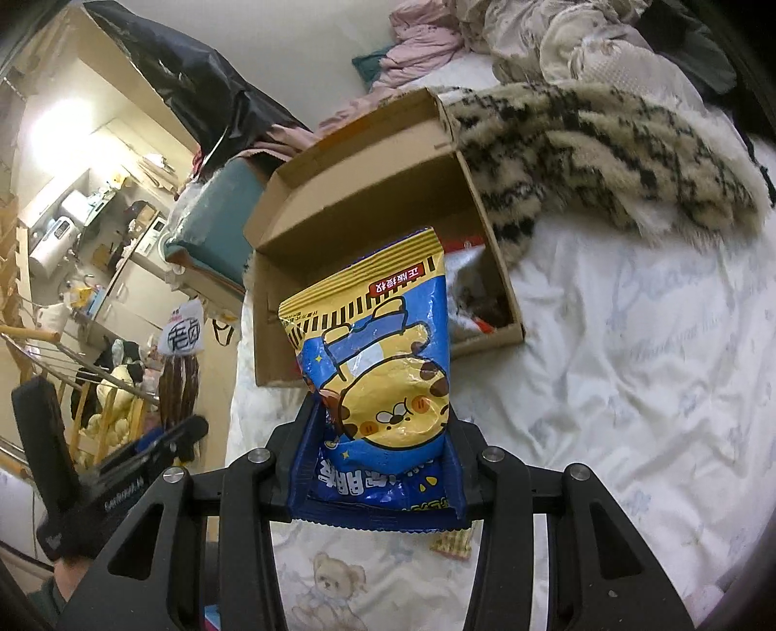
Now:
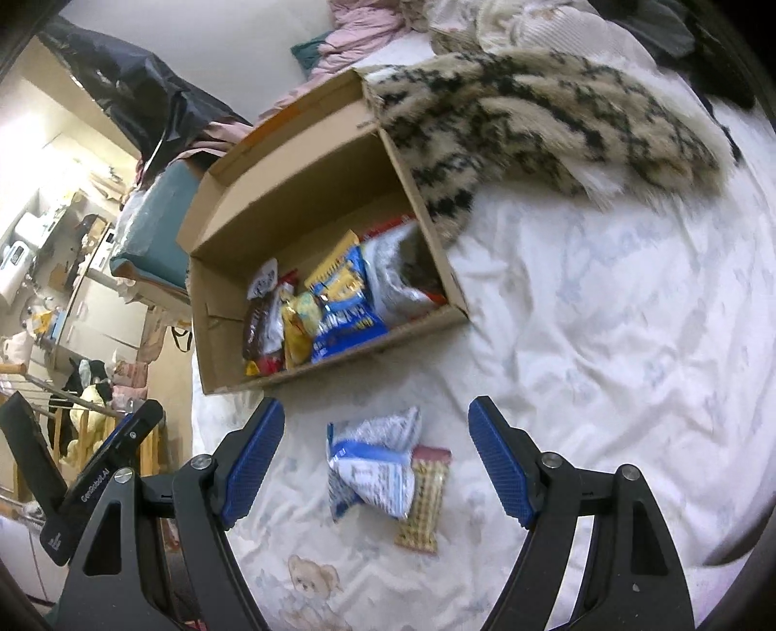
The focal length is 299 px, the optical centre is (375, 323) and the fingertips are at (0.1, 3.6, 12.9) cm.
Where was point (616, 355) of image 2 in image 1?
[655, 384]
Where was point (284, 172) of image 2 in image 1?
[360, 182]
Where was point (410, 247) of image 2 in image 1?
[477, 266]
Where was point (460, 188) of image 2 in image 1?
[525, 215]
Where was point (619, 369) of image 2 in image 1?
[656, 396]
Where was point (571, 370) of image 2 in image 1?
[613, 394]
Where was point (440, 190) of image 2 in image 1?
[507, 216]
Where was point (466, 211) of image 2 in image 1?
[528, 238]
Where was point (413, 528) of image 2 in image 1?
[451, 534]
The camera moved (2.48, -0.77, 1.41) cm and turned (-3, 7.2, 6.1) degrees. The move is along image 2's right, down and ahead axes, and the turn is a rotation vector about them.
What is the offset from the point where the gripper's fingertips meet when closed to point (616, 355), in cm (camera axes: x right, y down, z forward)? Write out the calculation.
Match in image 1: (655, 384)
Lens distortion: too large to triangulate
Depth ≈ 17.8 cm
Right of the camera ≈ 19.0 cm
Down from the camera ≈ 2.6 cm
From the fingertips = (right, down, depth) - fingertips = (19.0, 2.6, 17.8) - (0.1, 3.6, 12.9) = (18.9, -1.0, 4.9) cm
Between the fingers? no
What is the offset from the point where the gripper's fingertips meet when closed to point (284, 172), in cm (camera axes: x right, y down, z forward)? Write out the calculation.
Match in image 1: (360, 182)
Lens distortion: too large to triangulate
Depth ≈ 27.7 cm
Right of the camera ≈ -9.6 cm
Down from the camera ≈ -15.9 cm
From the fingertips = (right, down, depth) - fingertips = (-9.6, -15.9, 27.7) - (0.1, 3.6, 12.9) = (-9.7, -19.5, 14.8) cm
Between the fingers? no
